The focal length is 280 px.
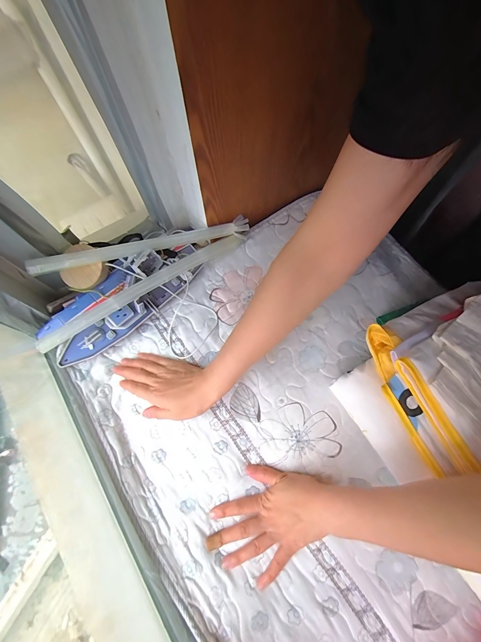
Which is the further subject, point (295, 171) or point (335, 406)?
point (295, 171)

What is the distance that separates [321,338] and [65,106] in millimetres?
1296

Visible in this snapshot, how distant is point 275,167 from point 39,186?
1196mm

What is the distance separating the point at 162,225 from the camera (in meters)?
0.52

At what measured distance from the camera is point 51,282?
454 mm

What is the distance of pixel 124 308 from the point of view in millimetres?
415

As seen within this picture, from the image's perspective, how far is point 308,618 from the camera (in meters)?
0.34

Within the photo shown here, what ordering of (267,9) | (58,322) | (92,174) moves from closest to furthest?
(267,9)
(58,322)
(92,174)

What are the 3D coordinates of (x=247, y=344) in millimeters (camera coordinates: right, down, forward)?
(9, 30, 352)

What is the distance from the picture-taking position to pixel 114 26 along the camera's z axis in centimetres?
25.7

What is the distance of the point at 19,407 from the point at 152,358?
19.7 centimetres

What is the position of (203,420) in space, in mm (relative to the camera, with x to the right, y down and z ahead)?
(-55, 149, 417)

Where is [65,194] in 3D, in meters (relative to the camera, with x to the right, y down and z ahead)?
(-0.793, -0.574, 1.264)

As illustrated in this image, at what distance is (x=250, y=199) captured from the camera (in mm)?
478

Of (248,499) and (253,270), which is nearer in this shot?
(248,499)

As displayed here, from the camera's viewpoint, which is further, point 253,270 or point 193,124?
point 253,270

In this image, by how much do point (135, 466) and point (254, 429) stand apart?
175 mm

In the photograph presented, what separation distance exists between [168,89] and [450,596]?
699 mm

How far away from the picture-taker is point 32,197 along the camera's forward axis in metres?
1.16

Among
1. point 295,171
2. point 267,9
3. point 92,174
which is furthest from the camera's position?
point 92,174

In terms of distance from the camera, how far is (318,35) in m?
0.30

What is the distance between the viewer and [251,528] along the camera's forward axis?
366 mm

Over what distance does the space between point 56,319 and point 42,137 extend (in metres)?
1.09
